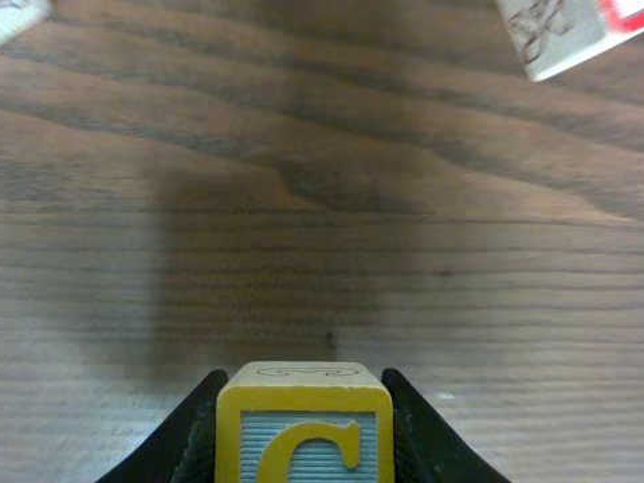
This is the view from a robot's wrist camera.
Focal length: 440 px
Tell me the distance from the camera to point column 490, row 226.
Answer: about 13.0cm
How far does the camera sit from point column 109, row 336?
Answer: about 11.3cm
Is point column 328, row 51 in excess of 9cm from the lens? (Y/N)
Answer: Y
Camera distance of point column 20, row 63?
Answer: about 10.7cm
Camera distance of point column 454, row 79?
Answer: about 12.7cm
How far from the camera would you say point column 317, row 165 is?
Answer: about 12.1cm
